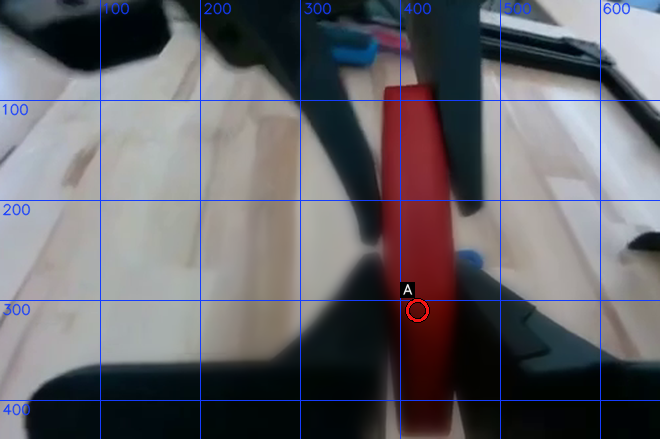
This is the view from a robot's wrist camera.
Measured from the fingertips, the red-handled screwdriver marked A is 3.0 cm away.
